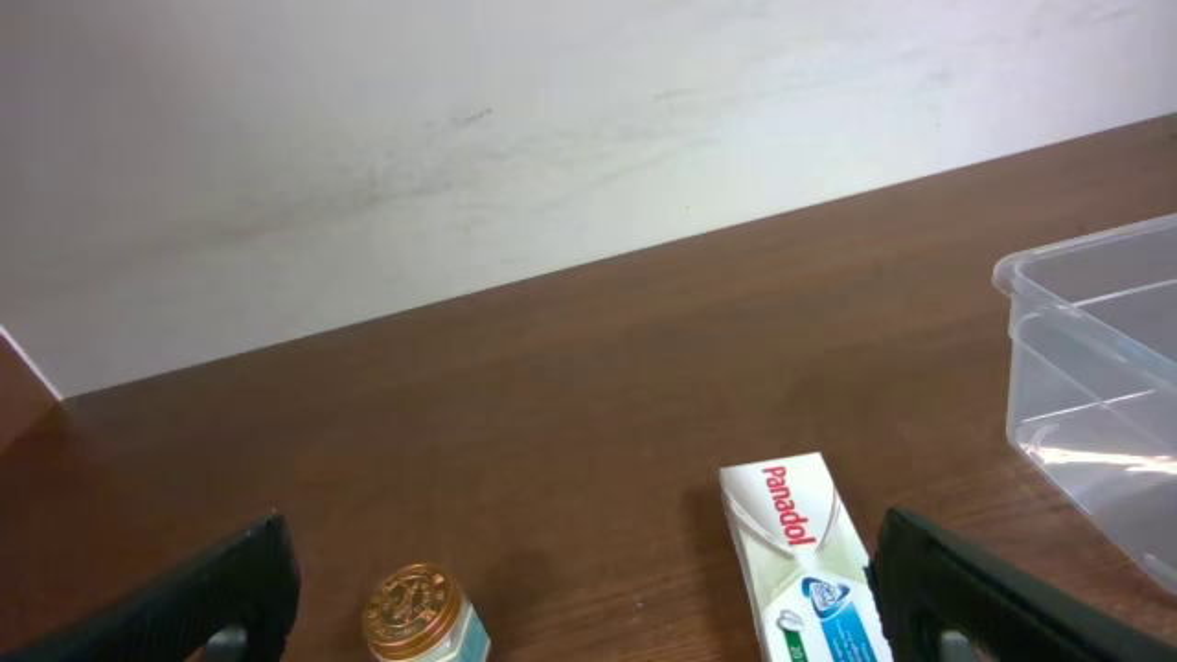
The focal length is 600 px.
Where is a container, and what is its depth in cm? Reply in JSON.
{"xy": [1089, 285], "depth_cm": 27.7}
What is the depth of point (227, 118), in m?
0.546
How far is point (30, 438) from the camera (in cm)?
58.8
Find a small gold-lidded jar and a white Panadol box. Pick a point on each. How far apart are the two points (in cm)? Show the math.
Small gold-lidded jar: pixel (423, 626), depth ≈ 23.0 cm
White Panadol box: pixel (799, 545), depth ≈ 25.0 cm
Gap across the image ≈ 15.4 cm
Depth gap = 25.0 − 23.0 = 2.0 cm
Distance = √(gap across the image² + depth gap²) = √(15.4² + 2.0²) = 15.5 cm
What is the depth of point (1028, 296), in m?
0.253
